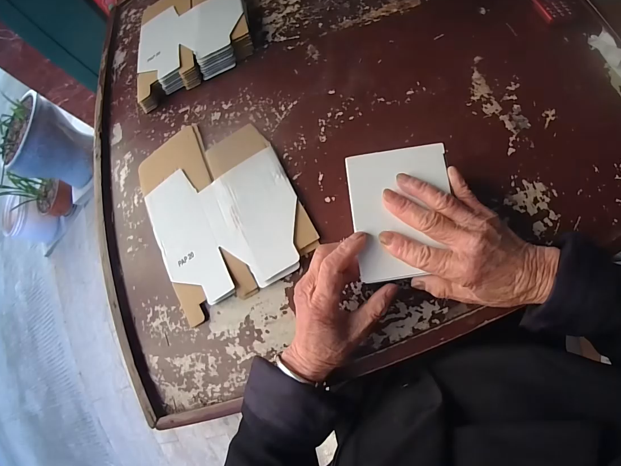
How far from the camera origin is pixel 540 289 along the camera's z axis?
9.60 inches

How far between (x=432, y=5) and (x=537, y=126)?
244mm

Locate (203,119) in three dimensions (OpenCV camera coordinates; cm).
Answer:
(-16.2, -16.0, 47.3)

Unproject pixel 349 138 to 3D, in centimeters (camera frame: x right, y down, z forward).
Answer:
(4.4, -11.4, 40.9)

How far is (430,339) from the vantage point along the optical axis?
1.087 feet

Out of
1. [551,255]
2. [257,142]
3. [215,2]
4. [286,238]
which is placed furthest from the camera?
[215,2]

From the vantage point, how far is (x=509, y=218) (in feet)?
1.120

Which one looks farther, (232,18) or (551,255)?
(232,18)

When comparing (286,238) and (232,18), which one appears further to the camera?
(232,18)

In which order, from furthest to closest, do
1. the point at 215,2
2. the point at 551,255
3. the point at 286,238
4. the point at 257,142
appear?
the point at 215,2 → the point at 257,142 → the point at 286,238 → the point at 551,255

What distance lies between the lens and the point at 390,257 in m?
0.285

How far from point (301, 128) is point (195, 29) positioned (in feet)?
0.880

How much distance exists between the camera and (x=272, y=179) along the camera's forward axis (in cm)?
41.2

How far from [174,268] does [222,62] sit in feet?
0.974

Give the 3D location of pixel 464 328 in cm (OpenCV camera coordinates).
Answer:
(15.5, 10.1, 32.4)

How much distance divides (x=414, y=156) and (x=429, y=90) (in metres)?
0.152

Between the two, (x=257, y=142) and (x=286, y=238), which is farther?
(x=257, y=142)

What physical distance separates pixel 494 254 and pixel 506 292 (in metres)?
0.036

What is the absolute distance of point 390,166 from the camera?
11.91 inches

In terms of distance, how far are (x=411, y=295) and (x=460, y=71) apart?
0.290 metres

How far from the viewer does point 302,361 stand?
31.7 cm

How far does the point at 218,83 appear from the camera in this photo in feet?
1.577

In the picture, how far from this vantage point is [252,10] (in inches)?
19.49
